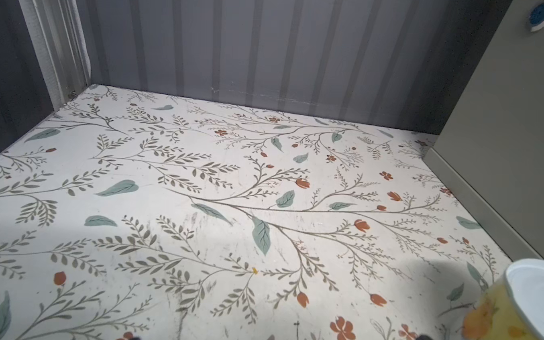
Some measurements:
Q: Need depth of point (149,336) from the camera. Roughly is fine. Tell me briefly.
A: Point (149,336) is at a depth of 15 centimetres.
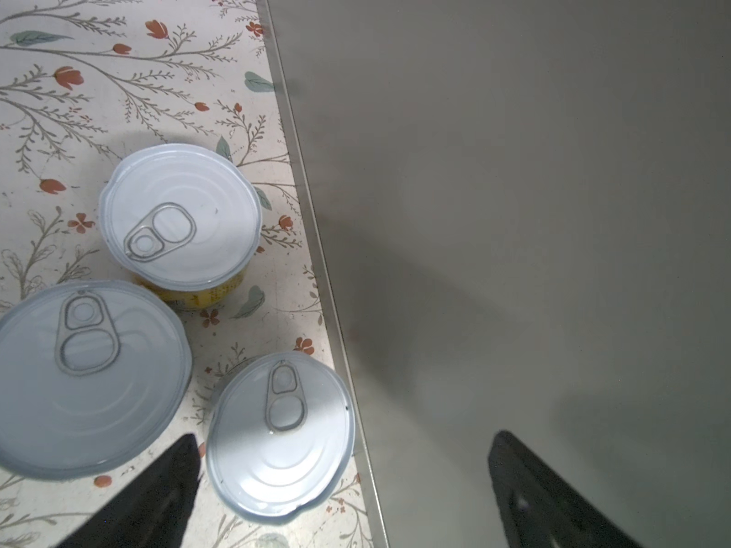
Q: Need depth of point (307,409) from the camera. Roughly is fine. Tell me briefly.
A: Point (307,409) is at a depth of 16 centimetres.
